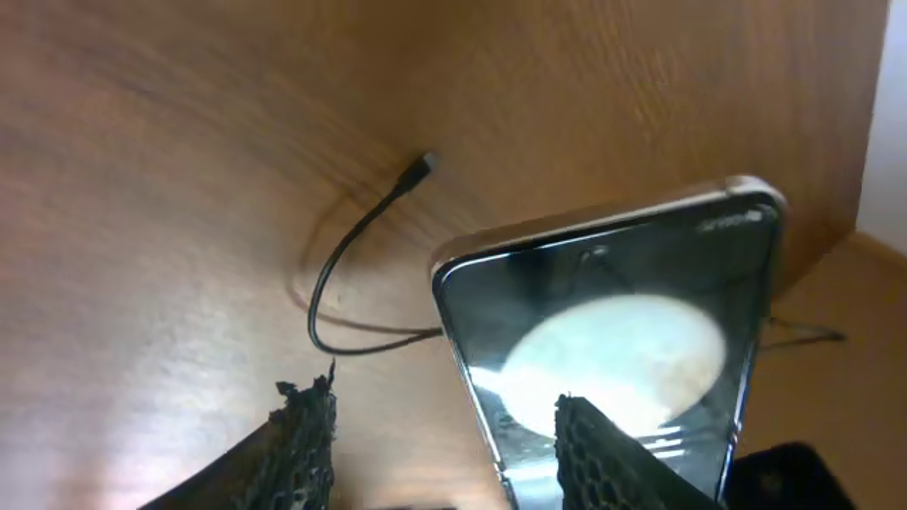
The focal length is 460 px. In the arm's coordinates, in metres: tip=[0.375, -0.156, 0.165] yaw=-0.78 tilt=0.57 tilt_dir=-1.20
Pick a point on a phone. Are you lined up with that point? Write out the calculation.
Phone: pixel (603, 299)
Going straight down, the gripper lands at: (261, 121)
Gap right in the image: about 0.038 m
Gap up in the image: about 0.016 m, ignoring height (the point only appears below the landing spot because of the viewpoint)
Image right, in the arm's axes = (cos(yaw), sin(yaw)) = (cos(-0.78), sin(-0.78)) = (0.711, -0.703)
Image up, in the arm's axes = (-sin(yaw), cos(yaw)) = (0.703, 0.711)
Move = gap right * image right + gap up * image up = 0.038 * (0.711, -0.703) + 0.016 * (0.703, 0.711) = (0.038, -0.015) m
Target = tip + move = (0.375, -0.156) + (0.038, -0.015) = (0.413, -0.171) m
Length of the move = sqrt(0.038^2 + (-0.015)^2) = 0.041 m
Lined up (within 0.02 m)? 0.041 >= 0.02, so no
